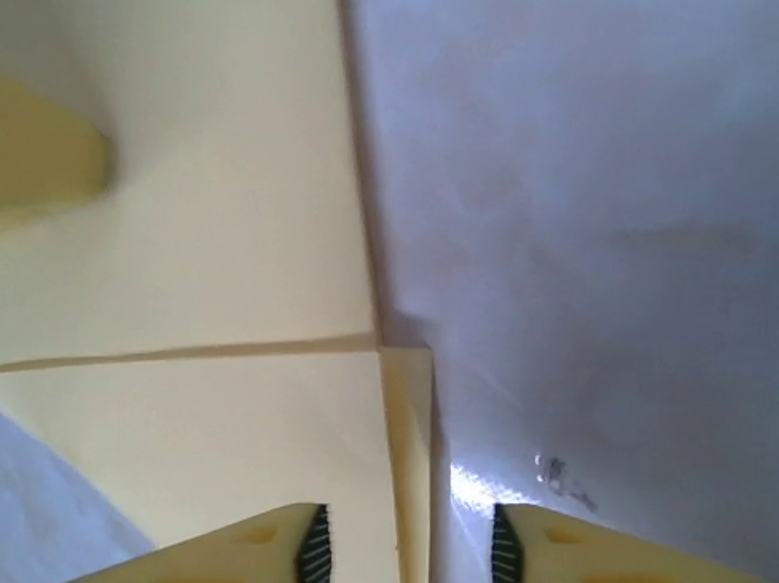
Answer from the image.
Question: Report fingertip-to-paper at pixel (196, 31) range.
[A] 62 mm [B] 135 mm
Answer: B

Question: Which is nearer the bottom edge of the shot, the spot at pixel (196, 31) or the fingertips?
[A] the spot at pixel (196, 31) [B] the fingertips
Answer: B

